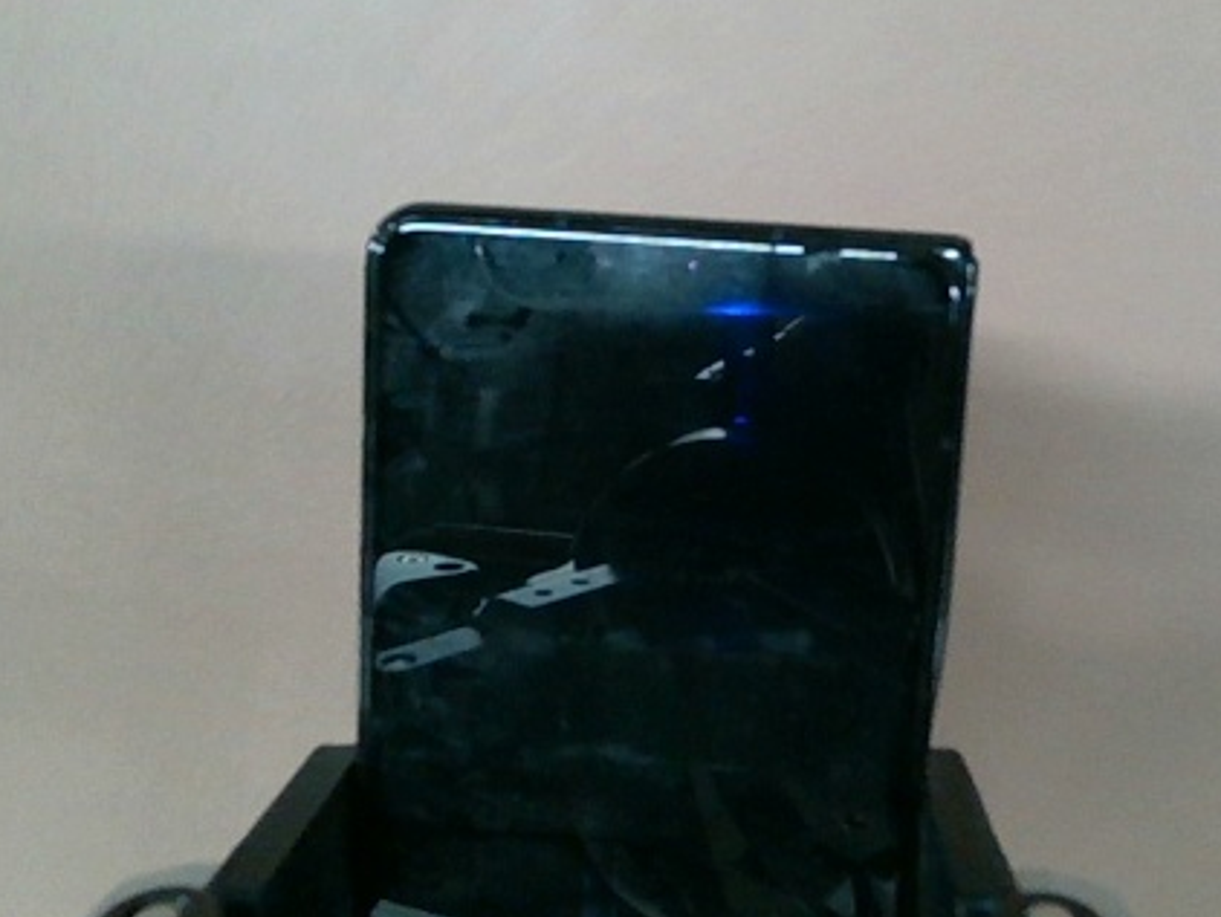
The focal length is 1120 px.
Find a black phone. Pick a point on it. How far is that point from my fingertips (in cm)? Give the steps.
Where the fingertips would meet: pixel (645, 796), depth ≈ 16.4 cm
Black phone: pixel (664, 444), depth ≈ 12.9 cm
Forward = object depth - fingertip depth = 12.9 - 16.4 = -3.5 cm
Right of the fingertips ≈ 0.4 cm
Down from the fingertips ≈ -5.3 cm
Distance = √(forward² + right² + down²) = √((-3.5)² + 0.4² + (-5.3)²) = 6.4 cm
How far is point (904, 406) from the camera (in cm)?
12.6
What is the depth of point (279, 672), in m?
0.263
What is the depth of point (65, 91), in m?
0.240
